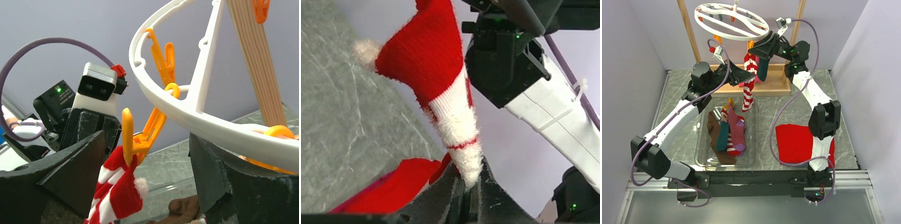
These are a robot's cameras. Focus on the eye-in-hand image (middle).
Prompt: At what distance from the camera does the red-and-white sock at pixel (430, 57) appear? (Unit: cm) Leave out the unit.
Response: 9.3

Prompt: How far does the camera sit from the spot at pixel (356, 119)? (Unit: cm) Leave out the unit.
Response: 66.0

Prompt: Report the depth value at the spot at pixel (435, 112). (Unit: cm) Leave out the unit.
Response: 9.8

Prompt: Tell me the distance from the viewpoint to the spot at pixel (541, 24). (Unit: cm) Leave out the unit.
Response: 15.0

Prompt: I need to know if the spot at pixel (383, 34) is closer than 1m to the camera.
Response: Yep

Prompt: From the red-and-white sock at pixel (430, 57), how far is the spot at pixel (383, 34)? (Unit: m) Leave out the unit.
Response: 0.750

